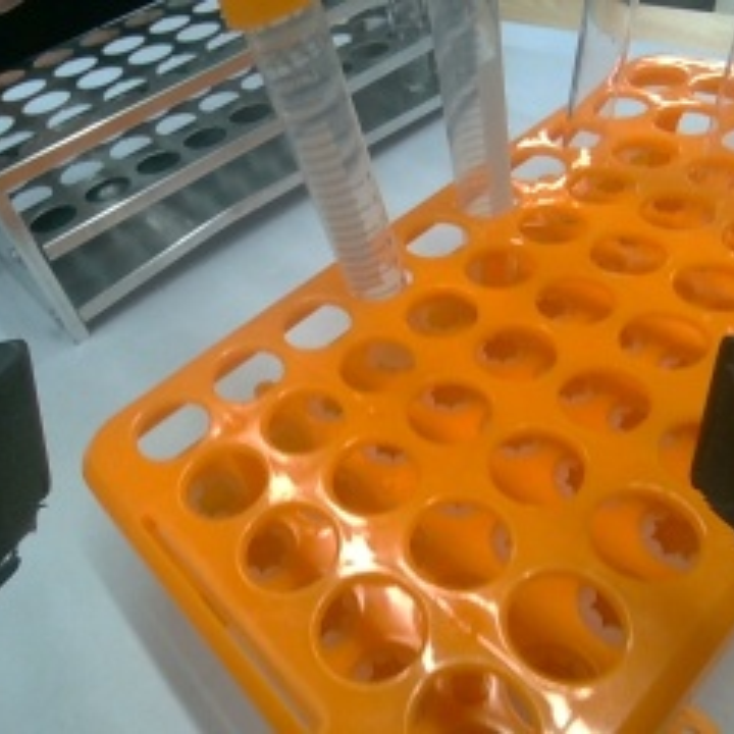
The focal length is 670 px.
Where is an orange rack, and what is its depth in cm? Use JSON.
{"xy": [405, 503], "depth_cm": 12.8}
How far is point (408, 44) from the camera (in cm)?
30.2
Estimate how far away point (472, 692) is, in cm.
10.7
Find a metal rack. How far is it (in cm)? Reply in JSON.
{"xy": [117, 178], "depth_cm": 26.0}
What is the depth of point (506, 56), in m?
0.371
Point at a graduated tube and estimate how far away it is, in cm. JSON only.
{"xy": [466, 96], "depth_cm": 16.9}
